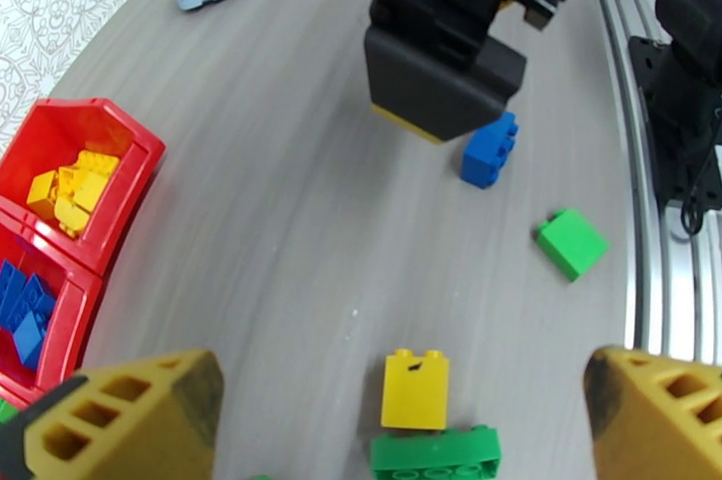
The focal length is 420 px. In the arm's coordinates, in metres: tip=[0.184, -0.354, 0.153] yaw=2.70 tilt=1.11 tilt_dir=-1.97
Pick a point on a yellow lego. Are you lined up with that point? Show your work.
Yellow lego: at (415, 383)
Where the gripper would land, going straight down: (416, 411)
Gap right in the image ≈ -0.001 m
Gap up in the image ≈ 0.015 m
Image right, in the arm's axes = (cos(yaw), sin(yaw)) = (cos(2.70), sin(2.70)) = (-0.904, 0.427)
Image up, in the arm's axes = (-sin(yaw), cos(yaw)) = (-0.427, -0.904)
Move = gap right × image right + gap up × image up = -0.001 × (-0.904, 0.427) + 0.015 × (-0.427, -0.904) = (-0.006, -0.014) m
Goal = tip + move = (0.184, -0.354) + (-0.006, -0.014) = (0.178, -0.368) m
Distance to move = √((-0.006)² + (-0.014)²) = 0.015 m
Lined up (within 0.02 m)? 0.015 < 0.02, so yes
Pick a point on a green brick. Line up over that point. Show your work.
Green brick: at (569, 240)
Where the gripper would land, going straight down: (416, 411)
Gap right in the image ≈ 0.098 m
Gap up in the image ≈ 0.097 m
Image right, in the arm's axes = (cos(yaw), sin(yaw)) = (cos(2.70), sin(2.70)) = (-0.904, 0.427)
Image up, in the arm's axes = (-sin(yaw), cos(yaw)) = (-0.427, -0.904)
Move = gap right × image right + gap up × image up = 0.098 × (-0.904, 0.427) + 0.097 × (-0.427, -0.904) = (-0.130, -0.046) m
Goal = tip + move = (0.184, -0.354) + (-0.130, -0.046) = (0.054, -0.400) m
Distance to move = √((-0.130)² + (-0.046)²) = 0.138 m
Lined up already (within 0.02 m)? 0.138 ≥ 0.02, so no
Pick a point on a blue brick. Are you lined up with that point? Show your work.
Blue brick: at (487, 151)
Where the gripper would land, going straight down: (416, 411)
Gap right in the image ≈ 0.049 m
Gap up in the image ≈ 0.155 m
Image right, in the arm's axes = (cos(yaw), sin(yaw)) = (cos(2.70), sin(2.70)) = (-0.904, 0.427)
Image up, in the arm's axes = (-sin(yaw), cos(yaw)) = (-0.427, -0.904)
Move = gap right × image right + gap up × image up = 0.049 × (-0.904, 0.427) + 0.155 × (-0.427, -0.904) = (-0.110, -0.119) m
Goal = tip + move = (0.184, -0.354) + (-0.110, -0.119) = (0.074, -0.473) m
Distance to move = √((-0.110)² + (-0.119)²) = 0.162 m
Lined up (within 0.02 m)? 0.162 ≥ 0.02, so no
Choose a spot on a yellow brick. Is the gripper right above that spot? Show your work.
Yellow brick: at (94, 183)
Where the gripper would land, going straight down: (416, 411)
Gap right in the image ≈ -0.258 m
Gap up in the image ≈ 0.145 m
Image right, in the arm's axes = (cos(yaw), sin(yaw)) = (cos(2.70), sin(2.70)) = (-0.904, 0.427)
Image up, in the arm's axes = (-sin(yaw), cos(yaw)) = (-0.427, -0.904)
Move = gap right × image right + gap up × image up = -0.258 × (-0.904, 0.427) + 0.145 × (-0.427, -0.904) = (0.171, -0.241) m
Goal = tip + move = (0.184, -0.354) + (0.171, -0.241) = (0.355, -0.595) m
Distance to move = √(0.171² + (-0.241)²) = 0.296 m
Lined up (within 0.02 m)? 0.296 ≥ 0.02, so no
